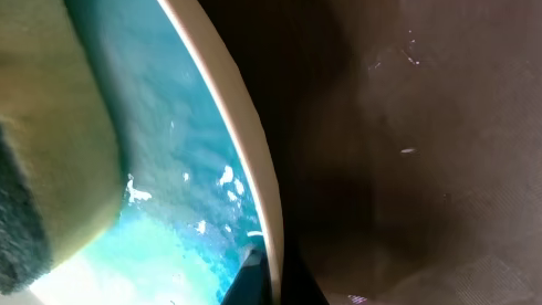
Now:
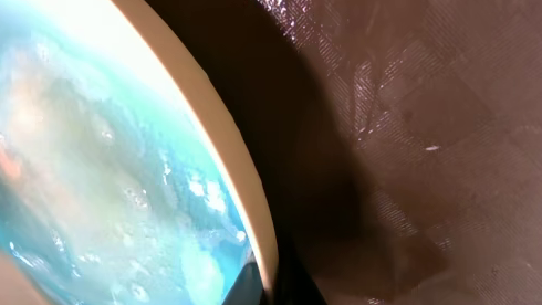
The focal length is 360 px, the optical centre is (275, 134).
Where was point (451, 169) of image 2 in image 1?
[426, 170]
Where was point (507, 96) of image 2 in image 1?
[475, 100]
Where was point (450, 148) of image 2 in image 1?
[425, 150]
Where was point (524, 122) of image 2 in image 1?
[492, 124]
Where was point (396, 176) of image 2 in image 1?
[375, 177]
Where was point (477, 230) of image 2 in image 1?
[452, 229]
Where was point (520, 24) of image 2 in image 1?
[484, 32]
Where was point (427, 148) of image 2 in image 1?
[403, 150]
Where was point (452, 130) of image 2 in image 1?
[426, 133]
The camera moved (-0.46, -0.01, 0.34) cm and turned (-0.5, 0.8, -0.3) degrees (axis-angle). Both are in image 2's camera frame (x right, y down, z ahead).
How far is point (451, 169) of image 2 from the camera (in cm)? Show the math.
In image 1: (426, 170)
Lens distortion: small
Without the rotation = (426, 170) rotated by (0.5, -0.8, 0.3) degrees = (420, 167)
Shift in x = 420 - 451 = -31 px
Pixels from centre = 420 - 275 = 145 px
Depth = (focal length · move right - pixels from centre · move ahead) / shift = (360 · (-0.46) - 145 · 0.34) / (-31) = (-165.6 - 49.3) / (-31) = -214.9 / (-31) = 6.9 cm
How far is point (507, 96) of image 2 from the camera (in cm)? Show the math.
In image 1: (475, 100)
Lens distortion: small
Without the rotation = (475, 100) rotated by (0.5, -0.8, 0.3) degrees = (469, 98)
Shift in x = 469 - 507 = -38 px
Pixels from centre = 469 - 275 = 194 px
Depth = (focal length · move right - pixels from centre · move ahead) / shift = (360 · (-0.46) - 194 · 0.34) / (-38) = (-165.6 - 65.96) / (-38) = -231.56 / (-38) = 6.1 cm
